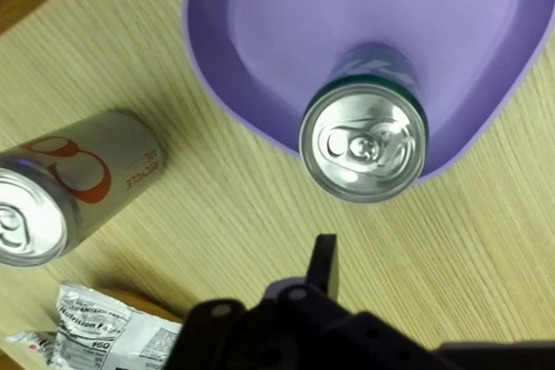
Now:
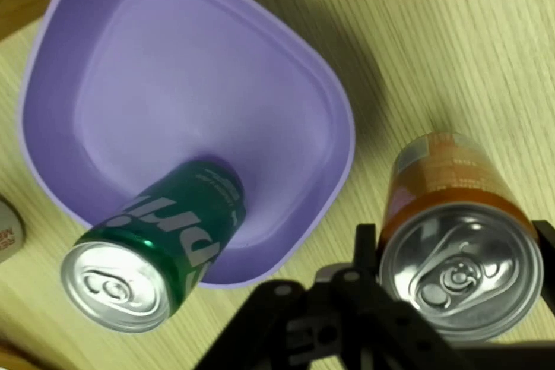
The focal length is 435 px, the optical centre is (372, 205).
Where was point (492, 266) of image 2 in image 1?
out of view
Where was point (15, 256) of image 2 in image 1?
[150, 189]
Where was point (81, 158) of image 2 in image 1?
[235, 61]
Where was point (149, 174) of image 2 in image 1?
[307, 75]
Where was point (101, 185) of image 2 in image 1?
[257, 90]
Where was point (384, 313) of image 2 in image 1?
on the gripper
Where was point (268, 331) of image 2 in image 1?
on the gripper
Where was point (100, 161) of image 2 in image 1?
[253, 64]
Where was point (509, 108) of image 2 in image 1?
out of view
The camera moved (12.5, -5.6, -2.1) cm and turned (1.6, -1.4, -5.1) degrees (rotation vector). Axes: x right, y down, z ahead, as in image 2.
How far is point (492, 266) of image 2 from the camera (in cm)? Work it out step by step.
Match in image 1: out of view, so can't triangulate
Depth ≈ 14.6 cm
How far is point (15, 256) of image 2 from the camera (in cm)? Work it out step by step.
Match in image 1: (150, 189)
Lens distortion: small
With the camera's turn undone = (150, 189) rotated by (-1.6, 1.4, 5.1) degrees = (165, 182)
Shift in x = 165 - 15 = 150 px
Pixels from centre = 165 - 372 = -207 px
Depth = (focal length × move right - pixels from centre × move ahead) / shift = (435 × 12.5 - (-207) × (-2.1)) / 150 = (5437.5 - 434.7) / 150 = 5002.8 / 150 = 33.4 cm
